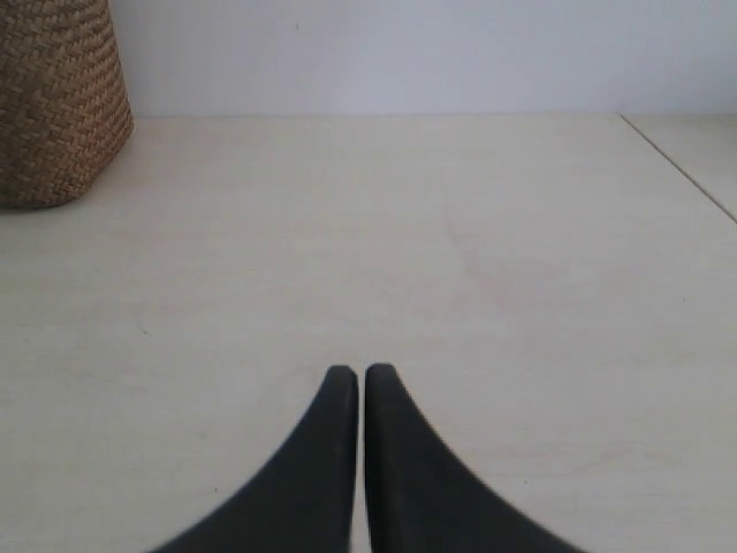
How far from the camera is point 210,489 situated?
28.5cm

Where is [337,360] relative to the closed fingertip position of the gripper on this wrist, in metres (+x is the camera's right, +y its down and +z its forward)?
(-0.018, 0.035, 0.237)

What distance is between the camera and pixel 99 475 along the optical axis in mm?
290

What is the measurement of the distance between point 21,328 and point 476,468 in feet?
0.98

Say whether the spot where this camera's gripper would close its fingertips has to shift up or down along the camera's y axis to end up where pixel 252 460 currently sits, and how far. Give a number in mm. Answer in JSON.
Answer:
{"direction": "down", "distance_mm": 76}

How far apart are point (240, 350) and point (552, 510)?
0.656 ft

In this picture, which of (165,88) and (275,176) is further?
(165,88)

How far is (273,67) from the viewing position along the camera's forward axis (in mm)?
629

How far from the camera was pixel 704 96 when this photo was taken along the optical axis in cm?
68.1

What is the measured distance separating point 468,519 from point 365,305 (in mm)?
333

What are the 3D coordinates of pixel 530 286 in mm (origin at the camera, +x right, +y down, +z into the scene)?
(120, 24, 418)

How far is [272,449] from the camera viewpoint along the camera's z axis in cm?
30.4

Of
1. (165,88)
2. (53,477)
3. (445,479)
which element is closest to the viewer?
(445,479)

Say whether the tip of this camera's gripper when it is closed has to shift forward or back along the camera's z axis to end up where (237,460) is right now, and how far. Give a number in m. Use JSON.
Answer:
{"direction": "forward", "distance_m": 0.178}

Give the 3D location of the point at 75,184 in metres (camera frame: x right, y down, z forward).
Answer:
(-0.250, -0.059, 0.492)

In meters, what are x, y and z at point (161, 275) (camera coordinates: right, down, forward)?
(-0.152, 0.017, 0.422)

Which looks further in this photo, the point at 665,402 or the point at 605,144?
the point at 605,144

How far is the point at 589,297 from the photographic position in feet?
1.34

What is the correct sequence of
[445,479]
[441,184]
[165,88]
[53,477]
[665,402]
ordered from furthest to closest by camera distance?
[165,88]
[441,184]
[665,402]
[53,477]
[445,479]

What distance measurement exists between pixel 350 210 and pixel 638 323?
0.24 meters

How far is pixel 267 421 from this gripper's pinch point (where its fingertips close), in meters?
0.21

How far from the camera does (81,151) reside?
19.09 inches

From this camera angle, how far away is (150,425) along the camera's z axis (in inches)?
12.40

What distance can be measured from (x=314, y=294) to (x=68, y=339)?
16.1 centimetres

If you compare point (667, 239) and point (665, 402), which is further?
point (667, 239)

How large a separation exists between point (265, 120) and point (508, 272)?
1.179ft

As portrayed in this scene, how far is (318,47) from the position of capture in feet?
2.03
